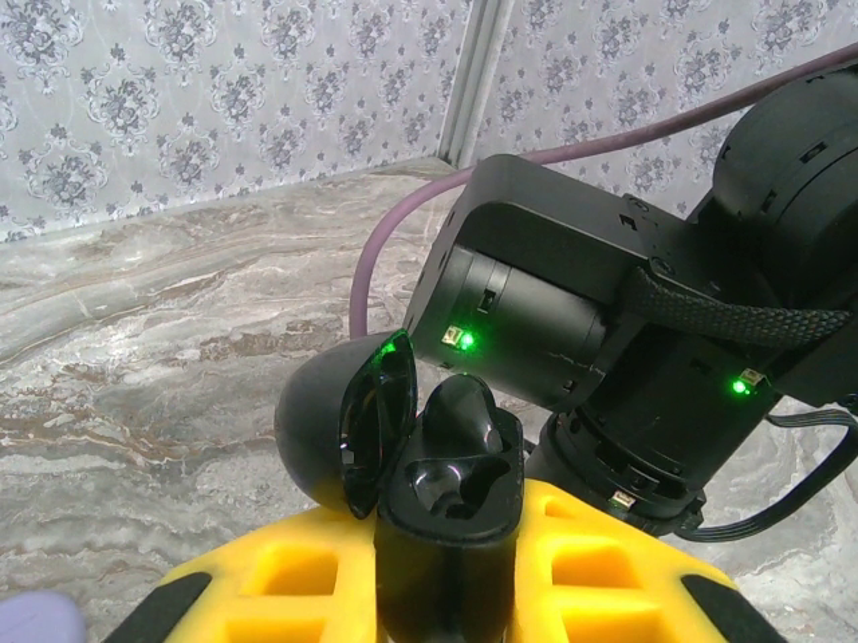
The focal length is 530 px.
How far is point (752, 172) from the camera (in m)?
0.151
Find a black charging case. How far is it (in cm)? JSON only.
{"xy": [443, 569], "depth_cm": 6.5}
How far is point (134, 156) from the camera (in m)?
0.517
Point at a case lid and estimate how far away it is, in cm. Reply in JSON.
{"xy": [329, 422], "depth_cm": 6.9}
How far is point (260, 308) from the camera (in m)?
0.462
